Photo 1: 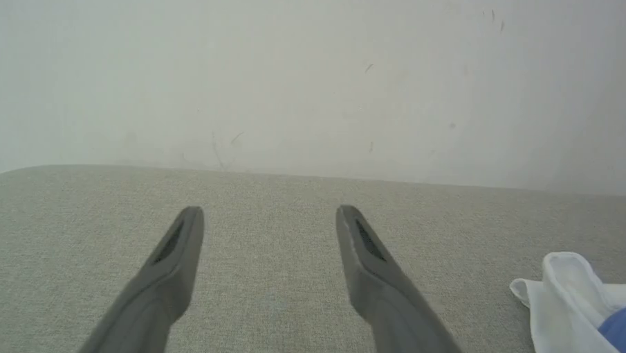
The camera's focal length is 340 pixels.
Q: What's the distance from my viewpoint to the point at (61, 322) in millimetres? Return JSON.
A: {"estimate_mm": 209}
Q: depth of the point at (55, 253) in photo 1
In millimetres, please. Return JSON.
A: {"estimate_mm": 265}
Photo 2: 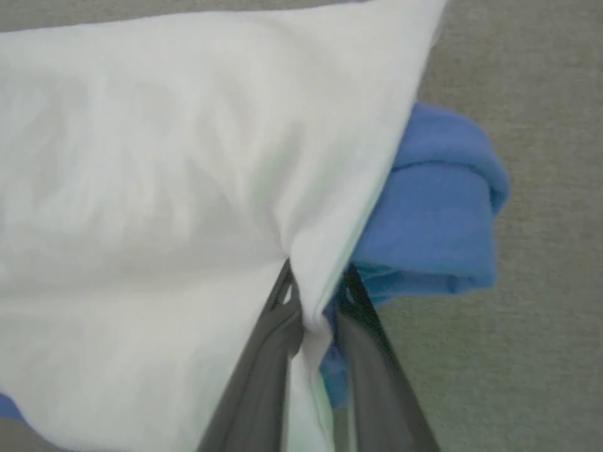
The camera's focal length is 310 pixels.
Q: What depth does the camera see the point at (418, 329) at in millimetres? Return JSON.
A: {"estimate_mm": 117}
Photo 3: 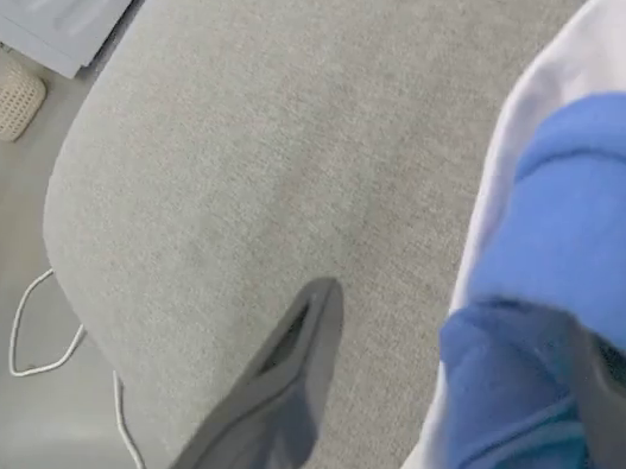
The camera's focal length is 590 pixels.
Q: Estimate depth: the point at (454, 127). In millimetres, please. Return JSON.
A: {"estimate_mm": 205}
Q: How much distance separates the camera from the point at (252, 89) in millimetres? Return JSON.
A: {"estimate_mm": 292}
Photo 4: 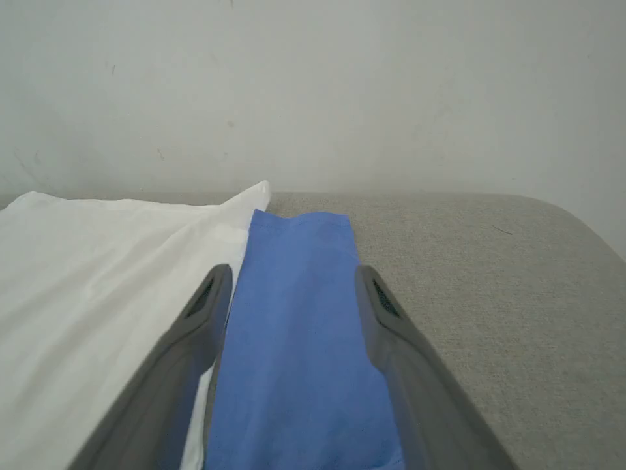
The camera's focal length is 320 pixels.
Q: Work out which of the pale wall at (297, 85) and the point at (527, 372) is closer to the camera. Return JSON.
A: {"estimate": "point at (527, 372)"}
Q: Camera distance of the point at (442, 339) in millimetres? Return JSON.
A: {"estimate_mm": 230}
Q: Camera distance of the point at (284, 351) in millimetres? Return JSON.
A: {"estimate_mm": 217}
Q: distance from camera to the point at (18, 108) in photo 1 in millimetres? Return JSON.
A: {"estimate_mm": 523}
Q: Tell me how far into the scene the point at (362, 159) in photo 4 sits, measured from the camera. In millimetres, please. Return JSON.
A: {"estimate_mm": 512}
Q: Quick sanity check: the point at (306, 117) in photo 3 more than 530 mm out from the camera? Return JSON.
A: {"estimate": false}
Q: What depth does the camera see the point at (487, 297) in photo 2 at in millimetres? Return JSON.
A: {"estimate_mm": 113}
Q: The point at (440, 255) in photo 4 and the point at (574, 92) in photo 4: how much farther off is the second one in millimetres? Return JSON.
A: {"estimate_mm": 129}
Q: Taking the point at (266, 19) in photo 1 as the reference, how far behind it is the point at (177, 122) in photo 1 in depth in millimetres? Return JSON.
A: {"estimate_mm": 86}
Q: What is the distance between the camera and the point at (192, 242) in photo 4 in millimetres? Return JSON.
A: {"estimate_mm": 303}
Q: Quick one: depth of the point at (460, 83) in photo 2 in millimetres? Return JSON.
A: {"estimate_mm": 127}
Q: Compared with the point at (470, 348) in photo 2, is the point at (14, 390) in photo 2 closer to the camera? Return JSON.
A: {"estimate": false}
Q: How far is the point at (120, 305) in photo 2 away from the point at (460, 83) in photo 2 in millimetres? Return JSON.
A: {"estimate_mm": 182}
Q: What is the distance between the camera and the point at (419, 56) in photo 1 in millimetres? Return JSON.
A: {"estimate_mm": 517}
